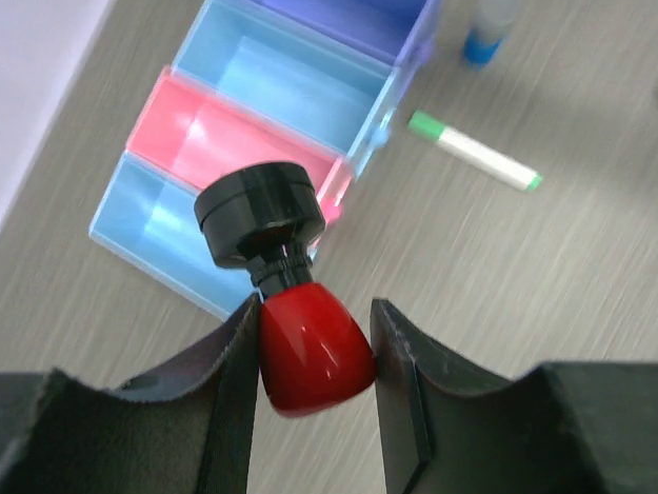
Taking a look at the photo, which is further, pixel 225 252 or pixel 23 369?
pixel 23 369

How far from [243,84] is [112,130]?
14.6 centimetres

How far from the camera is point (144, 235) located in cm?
40.4

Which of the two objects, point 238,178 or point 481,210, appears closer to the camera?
point 238,178

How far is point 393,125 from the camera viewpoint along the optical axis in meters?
0.378

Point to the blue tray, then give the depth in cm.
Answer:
(151,233), 40.4 cm

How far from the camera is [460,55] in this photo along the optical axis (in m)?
0.372

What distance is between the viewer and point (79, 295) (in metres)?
0.419

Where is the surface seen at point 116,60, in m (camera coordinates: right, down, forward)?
(-0.218, -0.191, 0.423)

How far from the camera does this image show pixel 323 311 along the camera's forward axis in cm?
12.3

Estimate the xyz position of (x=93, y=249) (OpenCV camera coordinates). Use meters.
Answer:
(-0.240, 0.002, 0.419)

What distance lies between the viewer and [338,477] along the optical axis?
0.373 m

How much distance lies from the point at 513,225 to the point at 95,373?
426mm

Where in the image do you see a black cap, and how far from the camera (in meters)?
(260, 215), 0.123 meters

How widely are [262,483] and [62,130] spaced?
1.342 ft

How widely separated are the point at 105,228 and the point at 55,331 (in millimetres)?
152

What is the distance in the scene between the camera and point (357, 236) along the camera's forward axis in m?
0.379

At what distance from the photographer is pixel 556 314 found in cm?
35.1

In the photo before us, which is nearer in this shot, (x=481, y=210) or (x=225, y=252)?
(x=225, y=252)
